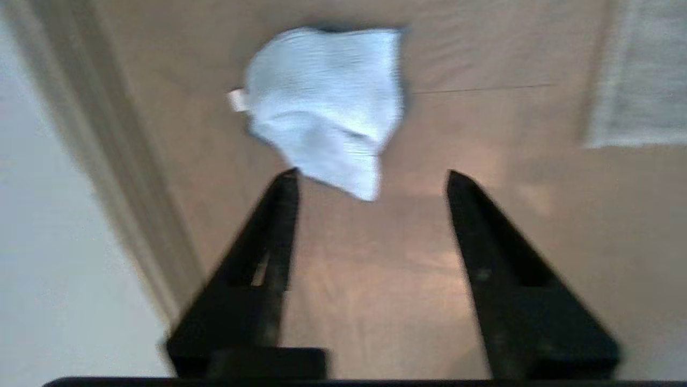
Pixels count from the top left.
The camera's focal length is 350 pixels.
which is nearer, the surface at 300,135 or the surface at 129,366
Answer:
the surface at 300,135
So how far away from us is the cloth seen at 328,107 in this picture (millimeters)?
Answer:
235 millimeters
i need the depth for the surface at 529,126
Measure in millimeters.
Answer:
294 millimeters
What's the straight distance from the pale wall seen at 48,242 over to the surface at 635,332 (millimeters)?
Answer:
599 millimeters
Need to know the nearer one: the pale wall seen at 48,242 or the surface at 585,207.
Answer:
the pale wall seen at 48,242
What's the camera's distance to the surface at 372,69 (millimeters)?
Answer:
253 millimeters
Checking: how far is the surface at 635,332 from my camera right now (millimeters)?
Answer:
409 millimeters
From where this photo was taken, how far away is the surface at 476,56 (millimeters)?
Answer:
269 millimeters
